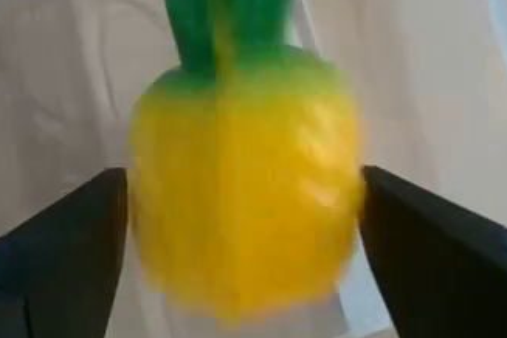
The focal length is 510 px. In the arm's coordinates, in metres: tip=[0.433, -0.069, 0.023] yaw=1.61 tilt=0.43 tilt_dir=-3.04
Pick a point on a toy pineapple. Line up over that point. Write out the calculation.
Toy pineapple: pixel (244, 177)
Going straight down, the gripper lands at: (245, 189)
Offset right in the picture ≈ -0.001 m
Offset up in the picture ≈ 0.004 m
Picture right, in the arm's axes = (cos(yaw), sin(yaw)) = (cos(1.61), sin(1.61)) = (-0.039, 0.999)
Picture up, in the arm's axes = (-sin(yaw), cos(yaw)) = (-0.999, -0.039)
Move = offset right × picture right + offset up × picture up = -0.001 × (-0.039, 0.999) + 0.004 × (-0.999, -0.039) = (-0.004, -0.001) m
Goal = tip + move = (0.433, -0.069) + (-0.004, -0.001) = (0.429, -0.070) m
Length of the move = √((-0.004)² + (-0.001)²) = 0.004 m
Already lined up (within 0.02 m)? 0.004 < 0.02, so yes
